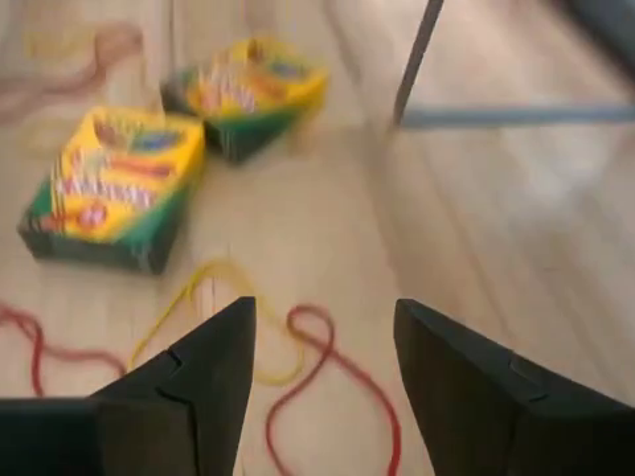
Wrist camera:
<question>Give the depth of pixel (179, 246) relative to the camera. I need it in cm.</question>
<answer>24.3 centimeters.</answer>
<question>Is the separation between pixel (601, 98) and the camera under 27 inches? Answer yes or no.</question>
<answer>Yes.</answer>
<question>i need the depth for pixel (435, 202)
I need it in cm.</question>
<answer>28.4 centimeters.</answer>
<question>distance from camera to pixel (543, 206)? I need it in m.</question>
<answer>0.293 meters.</answer>
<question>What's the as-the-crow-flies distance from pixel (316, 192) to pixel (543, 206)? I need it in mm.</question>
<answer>152 millimeters.</answer>
